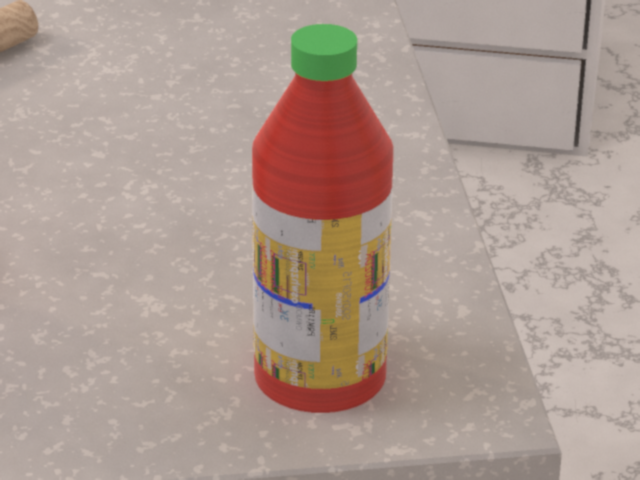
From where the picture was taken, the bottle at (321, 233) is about 0.96 m away.
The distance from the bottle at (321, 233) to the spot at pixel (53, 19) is 0.46 m.
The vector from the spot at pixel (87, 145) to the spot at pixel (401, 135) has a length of 0.18 m.
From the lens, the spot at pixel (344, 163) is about 0.95 m away.
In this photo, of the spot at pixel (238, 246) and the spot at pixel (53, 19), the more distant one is the spot at pixel (53, 19).
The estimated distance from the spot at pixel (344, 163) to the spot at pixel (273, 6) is 0.45 m.
